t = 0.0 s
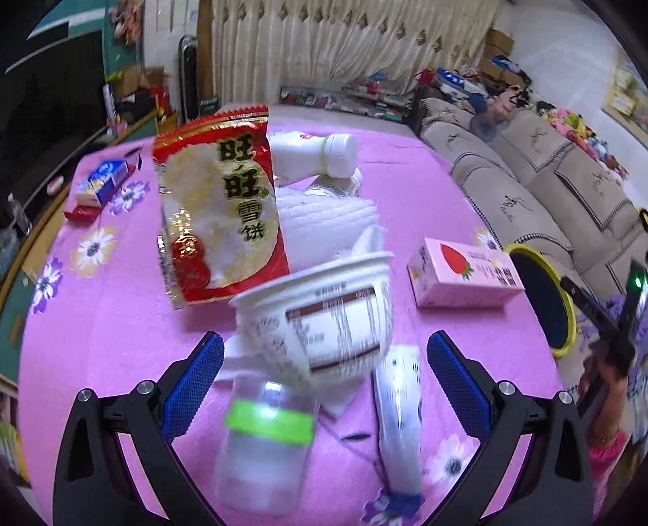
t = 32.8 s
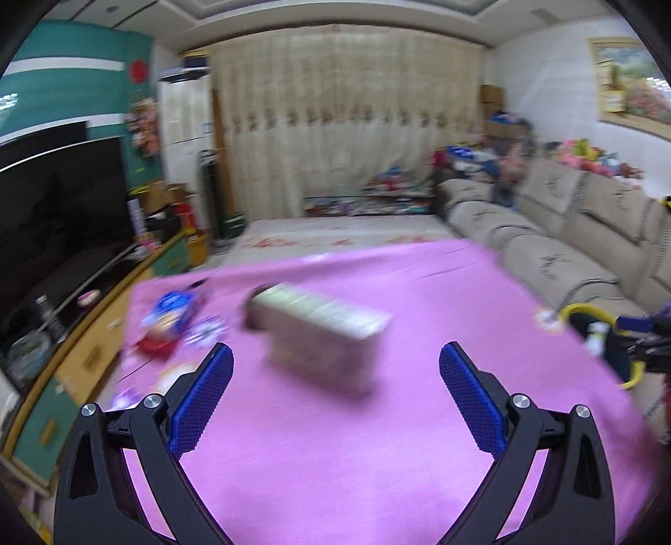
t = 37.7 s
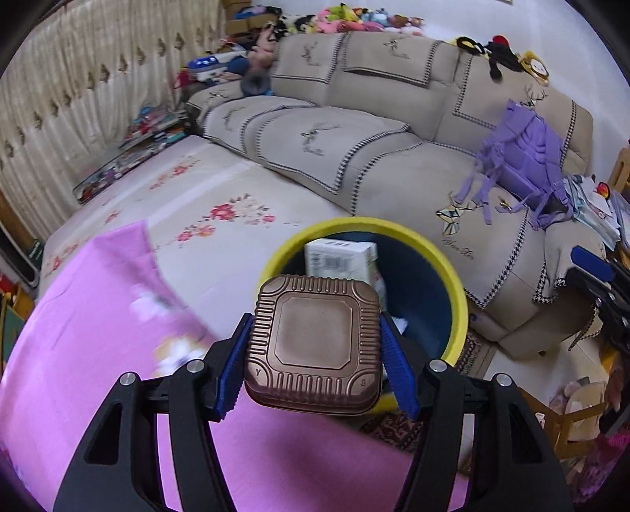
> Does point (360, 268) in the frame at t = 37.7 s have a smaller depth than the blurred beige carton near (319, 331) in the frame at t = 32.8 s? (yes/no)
no
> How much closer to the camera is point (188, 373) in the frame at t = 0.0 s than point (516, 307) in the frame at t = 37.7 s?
0.479m
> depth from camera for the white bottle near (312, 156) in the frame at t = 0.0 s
0.203m
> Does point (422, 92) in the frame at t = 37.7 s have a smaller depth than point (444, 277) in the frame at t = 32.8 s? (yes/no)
no
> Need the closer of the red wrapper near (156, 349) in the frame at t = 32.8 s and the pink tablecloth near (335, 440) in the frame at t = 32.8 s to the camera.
the pink tablecloth
